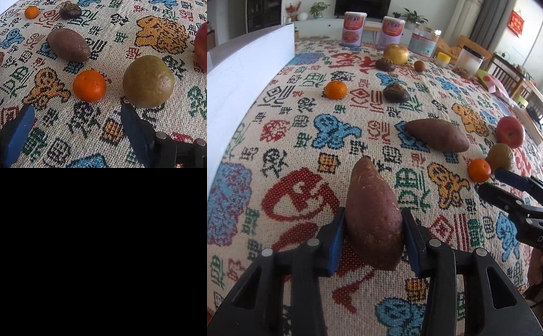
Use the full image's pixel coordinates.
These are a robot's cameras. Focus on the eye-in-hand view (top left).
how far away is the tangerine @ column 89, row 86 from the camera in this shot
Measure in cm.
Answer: 13.9 centimeters
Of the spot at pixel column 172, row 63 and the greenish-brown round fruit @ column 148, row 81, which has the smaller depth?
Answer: the greenish-brown round fruit @ column 148, row 81
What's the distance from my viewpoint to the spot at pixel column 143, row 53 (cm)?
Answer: 18.8 centimeters
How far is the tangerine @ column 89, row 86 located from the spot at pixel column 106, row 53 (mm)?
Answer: 70 millimeters
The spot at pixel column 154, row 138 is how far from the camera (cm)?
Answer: 7.9 centimeters
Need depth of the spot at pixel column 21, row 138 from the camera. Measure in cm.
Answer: 7.9 centimeters
